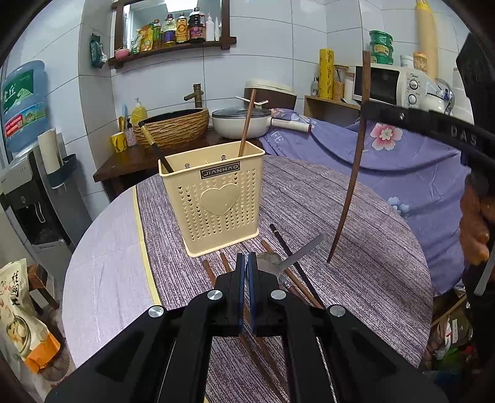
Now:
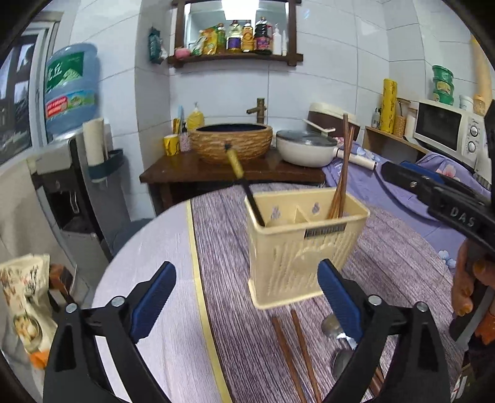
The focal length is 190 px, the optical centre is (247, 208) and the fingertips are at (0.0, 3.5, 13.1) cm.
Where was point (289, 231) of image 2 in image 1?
[185, 171]
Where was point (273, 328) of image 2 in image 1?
[205, 271]
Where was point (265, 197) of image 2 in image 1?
[175, 156]
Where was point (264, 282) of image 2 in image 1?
[185, 226]
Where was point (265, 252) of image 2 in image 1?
[173, 193]
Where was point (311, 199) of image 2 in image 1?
[218, 152]
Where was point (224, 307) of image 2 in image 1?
[164, 260]
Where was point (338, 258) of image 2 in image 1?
[247, 197]
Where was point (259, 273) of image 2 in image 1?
[177, 216]
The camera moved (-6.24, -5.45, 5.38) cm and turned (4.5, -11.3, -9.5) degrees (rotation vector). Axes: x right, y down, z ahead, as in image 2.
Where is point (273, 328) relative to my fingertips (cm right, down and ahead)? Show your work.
In image 1: (205, 271)
Lens distortion: too large to triangulate
Depth by eye ≈ 22.5 cm
Right of the camera ≈ 3.6 cm
Down from the camera ≈ 16.6 cm
From the fingertips = (right, down, depth) − fingertips = (3.6, 16.6, 22.5) − (0.0, 3.5, 13.1) = (3.6, 13.1, 9.4) cm
Would closing now pinch that exact spot? no
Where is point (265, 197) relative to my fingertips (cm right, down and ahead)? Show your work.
In image 1: (175, 156)
Lens distortion: too large to triangulate
Depth by eye ≈ 23.1 cm
Right of the camera = (x − centre x) × depth / focal length = (265 − 247) × 23.1 / 190 = 2.2 cm
Down from the camera = (y − centre y) × depth / focal length = (197 − 208) × 23.1 / 190 = -1.3 cm
From the fingertips = (right, down, depth) − fingertips = (2.2, -1.3, 23.1) − (0.0, 3.5, 13.1) = (2.2, -4.8, 10.0) cm
Would closing now pinch that exact spot? no
